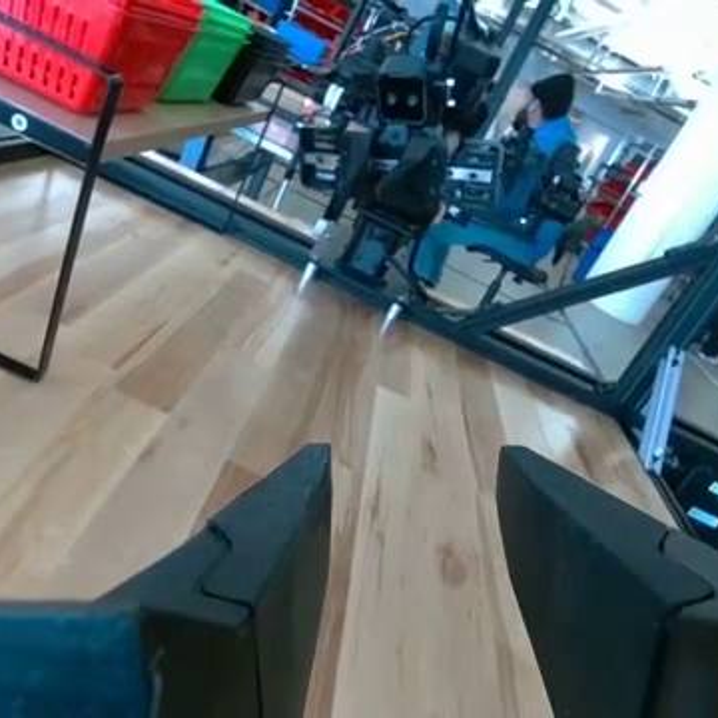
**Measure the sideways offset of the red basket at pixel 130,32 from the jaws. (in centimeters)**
left: 13

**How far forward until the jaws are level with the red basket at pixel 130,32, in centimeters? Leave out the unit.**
26

